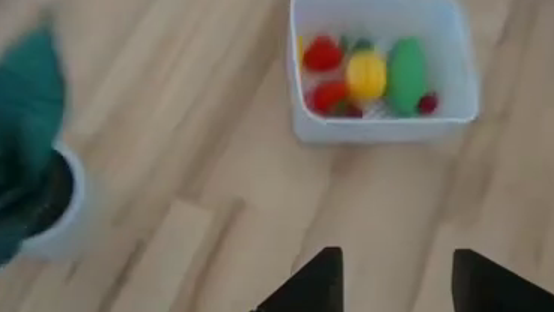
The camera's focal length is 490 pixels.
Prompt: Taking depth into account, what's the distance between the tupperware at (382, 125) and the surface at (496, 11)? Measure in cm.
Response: 29.8

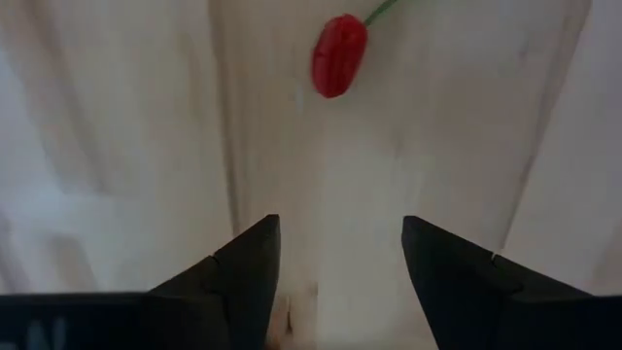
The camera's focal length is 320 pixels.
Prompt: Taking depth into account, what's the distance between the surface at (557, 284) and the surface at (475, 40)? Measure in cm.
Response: 9.9

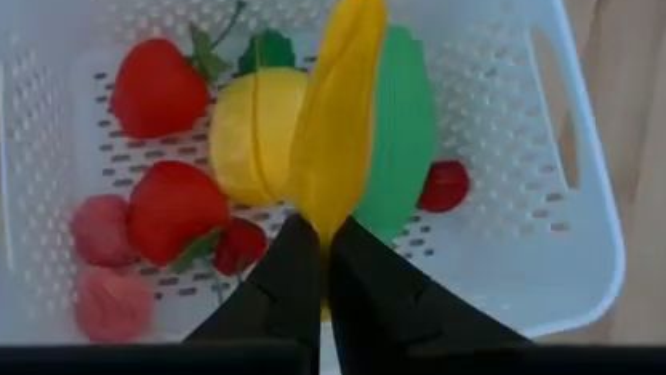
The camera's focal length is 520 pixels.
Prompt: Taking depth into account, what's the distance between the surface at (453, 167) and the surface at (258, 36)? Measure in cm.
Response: 11.0

